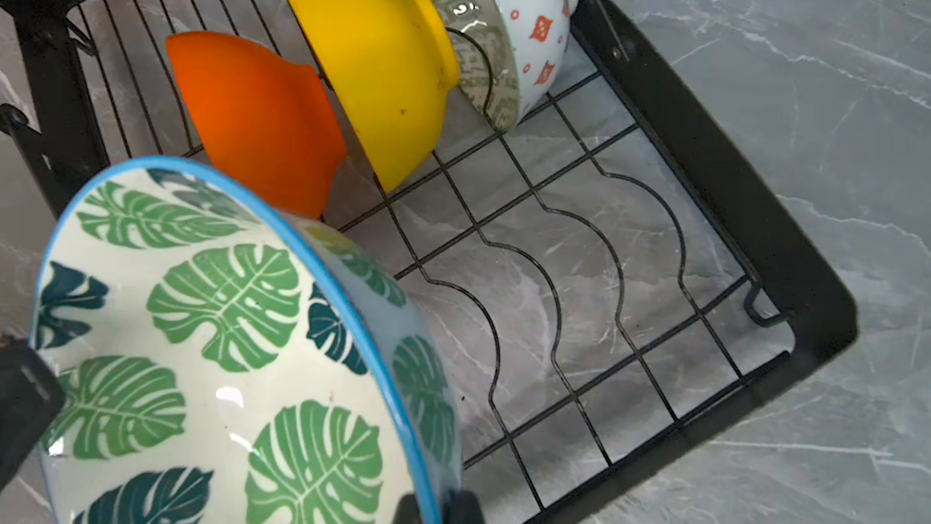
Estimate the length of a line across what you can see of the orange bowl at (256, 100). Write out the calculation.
Real size ≈ 7.6 cm
Opposite edges: (177, 85), (342, 159)
Apparent size = sqrt((342 - 177)^2 + (159 - 85)^2) = 181 px
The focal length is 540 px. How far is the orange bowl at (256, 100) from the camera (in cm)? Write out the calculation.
Distance = focal length * real size / apparent size = 540 * 7.6 / 181 = 22.7 cm
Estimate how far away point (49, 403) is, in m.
0.117
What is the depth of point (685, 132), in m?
0.259
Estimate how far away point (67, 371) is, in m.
0.140
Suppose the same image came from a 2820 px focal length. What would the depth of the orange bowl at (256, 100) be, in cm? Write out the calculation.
Distance = focal length * real size / apparent size = 2820 * 7.6 / 181 = 118.4 cm
